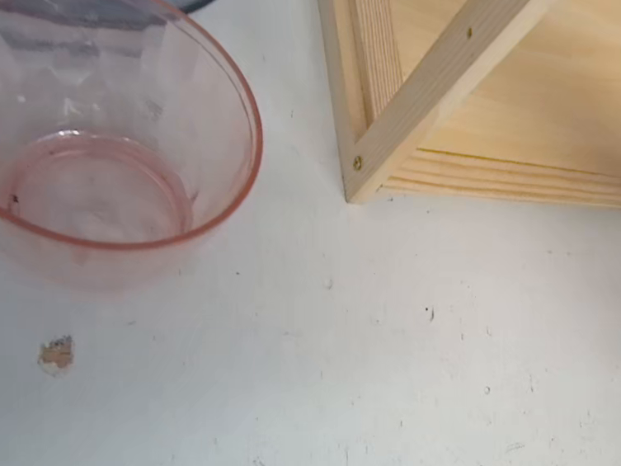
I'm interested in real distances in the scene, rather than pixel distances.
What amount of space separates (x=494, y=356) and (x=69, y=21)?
8.44 inches

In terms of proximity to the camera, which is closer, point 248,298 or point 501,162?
point 248,298

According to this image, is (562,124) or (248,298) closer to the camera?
(248,298)

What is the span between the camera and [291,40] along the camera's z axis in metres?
0.30

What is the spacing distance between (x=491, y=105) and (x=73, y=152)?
196mm

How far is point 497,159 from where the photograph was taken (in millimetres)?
295

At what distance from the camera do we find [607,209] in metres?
0.34

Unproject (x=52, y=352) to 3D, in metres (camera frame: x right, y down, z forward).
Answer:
(-0.082, 0.040, 0.230)

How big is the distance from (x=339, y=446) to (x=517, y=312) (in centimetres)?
12.2

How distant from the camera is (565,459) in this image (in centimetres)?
27.5

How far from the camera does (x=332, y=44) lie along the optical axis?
0.962 feet

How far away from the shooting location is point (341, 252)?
27.3 cm

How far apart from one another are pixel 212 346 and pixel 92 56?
4.04 inches

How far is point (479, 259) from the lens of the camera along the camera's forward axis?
11.71 inches

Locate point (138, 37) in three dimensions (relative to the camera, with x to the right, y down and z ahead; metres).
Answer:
(-0.047, -0.055, 0.206)

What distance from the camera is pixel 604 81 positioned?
0.35 metres

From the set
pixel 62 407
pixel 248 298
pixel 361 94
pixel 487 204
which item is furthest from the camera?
pixel 487 204

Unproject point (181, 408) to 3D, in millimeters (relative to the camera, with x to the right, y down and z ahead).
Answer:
(-44, 63, 234)

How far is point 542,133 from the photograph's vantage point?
314mm

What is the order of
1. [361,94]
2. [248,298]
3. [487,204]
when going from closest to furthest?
[248,298] < [361,94] < [487,204]

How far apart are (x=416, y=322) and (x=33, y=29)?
174mm

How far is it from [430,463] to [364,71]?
0.18 meters

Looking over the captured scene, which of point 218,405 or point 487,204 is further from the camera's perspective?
point 487,204
